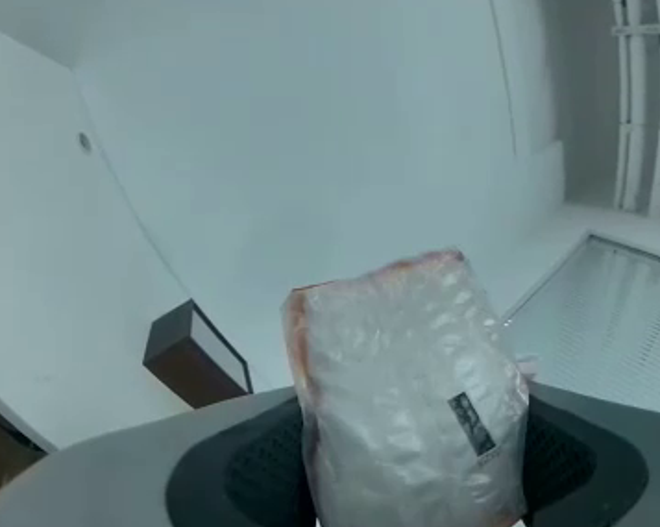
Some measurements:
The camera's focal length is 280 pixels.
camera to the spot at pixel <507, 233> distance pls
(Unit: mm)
1190 mm

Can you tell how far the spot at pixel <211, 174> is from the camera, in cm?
75.3 cm

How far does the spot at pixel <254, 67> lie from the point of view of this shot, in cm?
67.2 cm

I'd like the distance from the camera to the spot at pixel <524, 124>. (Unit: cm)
99.8 cm

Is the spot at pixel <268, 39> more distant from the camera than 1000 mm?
nope

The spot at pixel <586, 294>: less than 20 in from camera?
nope

